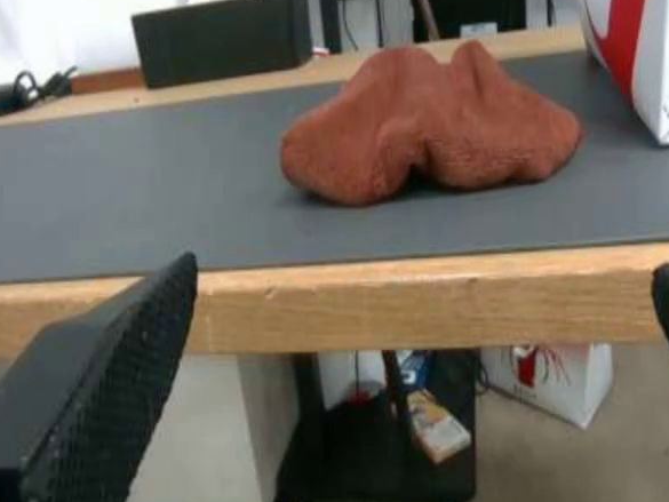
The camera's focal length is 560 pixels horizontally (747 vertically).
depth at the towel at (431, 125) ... 251 millimeters
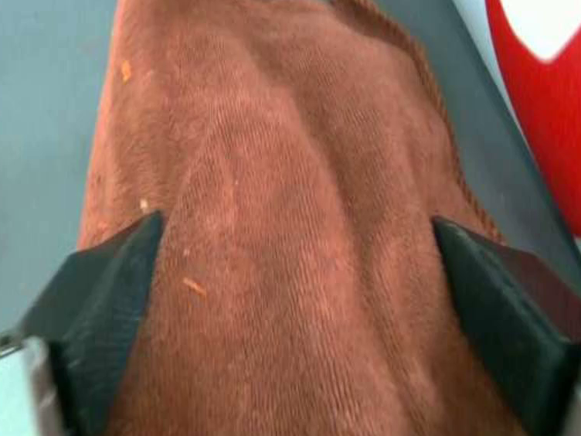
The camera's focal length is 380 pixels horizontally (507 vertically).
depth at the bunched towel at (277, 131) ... 135 millimeters
